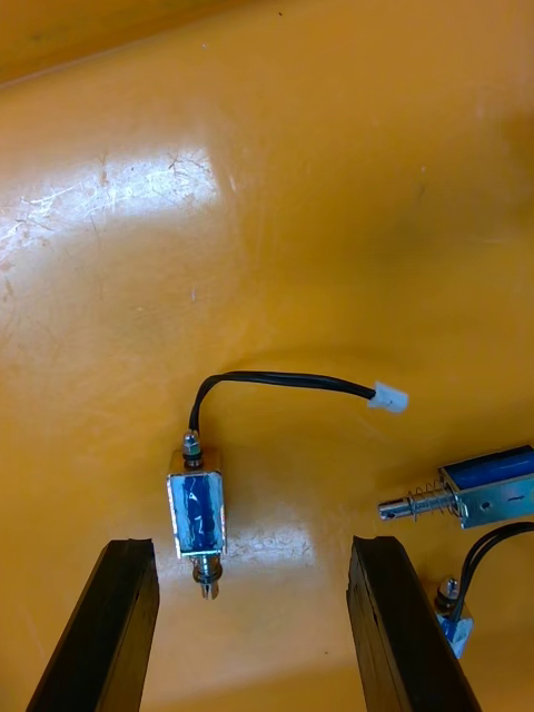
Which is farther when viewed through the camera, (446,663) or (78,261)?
(78,261)

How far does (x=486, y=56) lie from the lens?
11.4 cm

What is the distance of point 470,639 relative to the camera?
16.0cm

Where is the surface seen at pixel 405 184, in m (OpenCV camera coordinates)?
(0.042, -0.045, 0.121)

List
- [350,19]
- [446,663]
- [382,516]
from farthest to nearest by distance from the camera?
[382,516] > [350,19] > [446,663]

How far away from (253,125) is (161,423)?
9.1 centimetres

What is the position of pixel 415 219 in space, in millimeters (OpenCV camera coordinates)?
(45, -36, 124)

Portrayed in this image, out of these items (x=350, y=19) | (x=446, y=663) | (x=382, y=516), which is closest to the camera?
(x=446, y=663)

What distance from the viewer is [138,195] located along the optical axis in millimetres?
121

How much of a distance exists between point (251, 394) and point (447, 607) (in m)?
0.097

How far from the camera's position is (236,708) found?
6.63 inches

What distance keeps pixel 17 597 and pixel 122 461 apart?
0.224ft

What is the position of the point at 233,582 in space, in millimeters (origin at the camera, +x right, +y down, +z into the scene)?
(-8, 84, 153)

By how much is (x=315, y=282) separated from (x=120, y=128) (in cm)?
6.8

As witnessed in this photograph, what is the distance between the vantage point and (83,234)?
124 mm

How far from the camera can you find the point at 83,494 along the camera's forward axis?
0.143 metres

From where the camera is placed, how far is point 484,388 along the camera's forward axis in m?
0.135

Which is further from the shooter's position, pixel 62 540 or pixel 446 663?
pixel 62 540

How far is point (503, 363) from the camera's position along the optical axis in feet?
0.437

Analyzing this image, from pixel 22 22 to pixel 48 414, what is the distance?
10.8cm

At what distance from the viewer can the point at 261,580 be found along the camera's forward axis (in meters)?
0.153

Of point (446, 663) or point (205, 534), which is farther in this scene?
point (205, 534)

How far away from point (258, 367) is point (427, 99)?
0.088 meters
